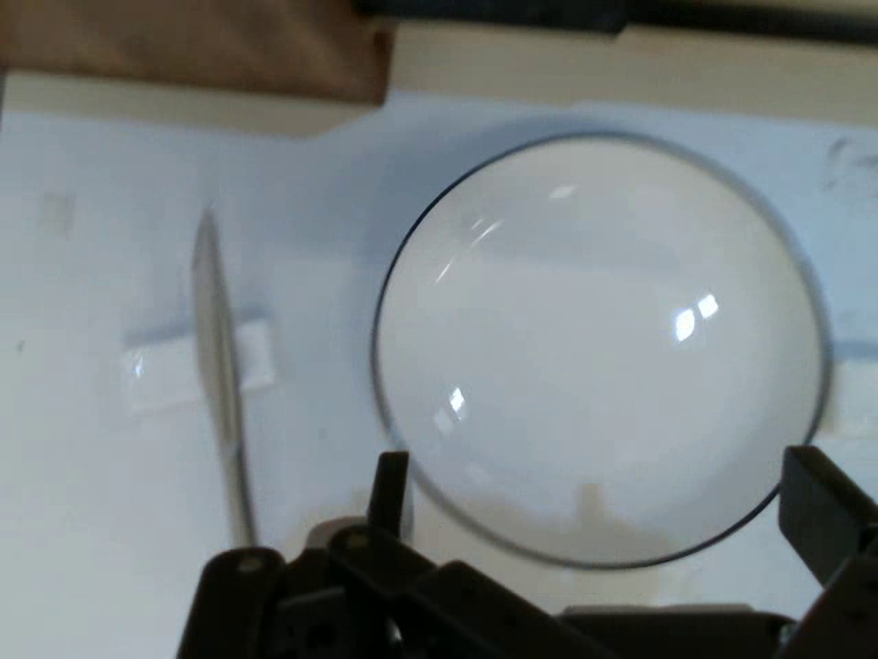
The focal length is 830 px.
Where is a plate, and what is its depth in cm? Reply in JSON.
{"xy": [604, 350], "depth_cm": 36.7}
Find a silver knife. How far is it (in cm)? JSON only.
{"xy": [218, 356], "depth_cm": 39.1}
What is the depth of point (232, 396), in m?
0.389
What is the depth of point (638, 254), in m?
0.367
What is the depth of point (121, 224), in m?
0.406
